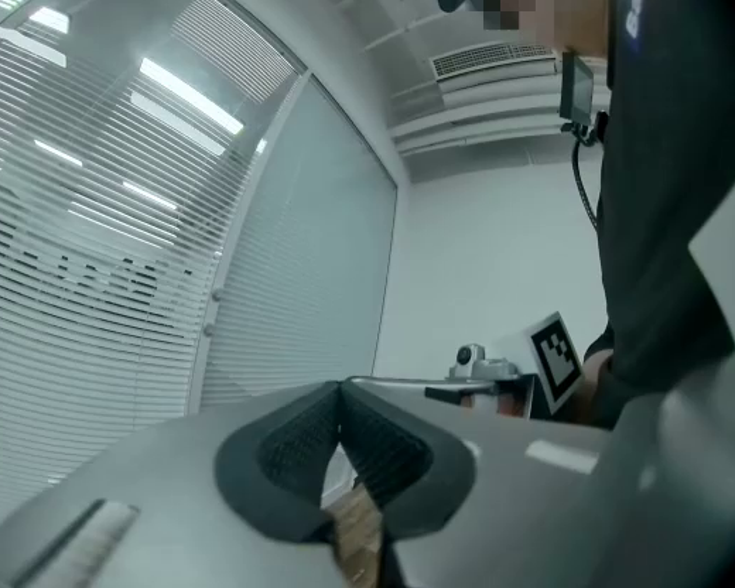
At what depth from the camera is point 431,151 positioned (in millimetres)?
1898

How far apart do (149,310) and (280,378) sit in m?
0.488

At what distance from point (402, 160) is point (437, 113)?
488 mm

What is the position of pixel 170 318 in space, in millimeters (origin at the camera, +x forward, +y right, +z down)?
(418, -505, 72)

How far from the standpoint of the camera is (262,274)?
647 mm

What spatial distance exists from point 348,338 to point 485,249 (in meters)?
1.102

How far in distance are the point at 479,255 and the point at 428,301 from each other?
482 millimetres

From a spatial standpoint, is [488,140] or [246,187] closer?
[246,187]

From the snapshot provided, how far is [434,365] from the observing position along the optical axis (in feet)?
4.132

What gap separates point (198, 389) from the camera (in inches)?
18.24

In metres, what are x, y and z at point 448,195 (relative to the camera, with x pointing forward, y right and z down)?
(1.640, 0.691, -0.807)

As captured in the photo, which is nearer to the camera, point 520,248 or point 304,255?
point 304,255

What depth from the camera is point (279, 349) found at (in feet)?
2.335

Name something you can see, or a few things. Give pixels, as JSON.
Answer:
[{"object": "blinds", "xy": [60, 246]}]

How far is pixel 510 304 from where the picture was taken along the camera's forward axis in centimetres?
121.4

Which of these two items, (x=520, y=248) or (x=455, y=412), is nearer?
(x=455, y=412)

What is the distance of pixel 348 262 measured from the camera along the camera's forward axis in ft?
3.434

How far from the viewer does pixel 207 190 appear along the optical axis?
0.473 meters
